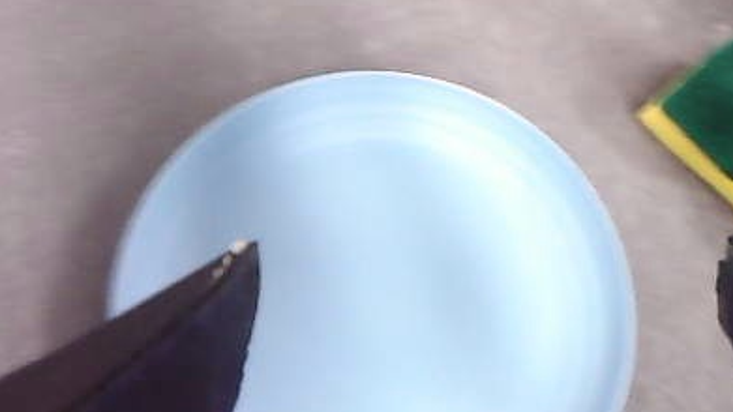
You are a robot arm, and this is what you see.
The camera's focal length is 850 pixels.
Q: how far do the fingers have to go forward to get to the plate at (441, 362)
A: 184 millimeters
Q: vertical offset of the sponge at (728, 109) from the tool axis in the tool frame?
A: 78 millimeters down
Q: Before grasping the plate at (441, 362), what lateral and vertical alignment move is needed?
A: 21 millimeters left, 153 millimeters down
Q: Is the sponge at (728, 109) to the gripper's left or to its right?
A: right
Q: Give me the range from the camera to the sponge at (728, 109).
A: 409 millimeters
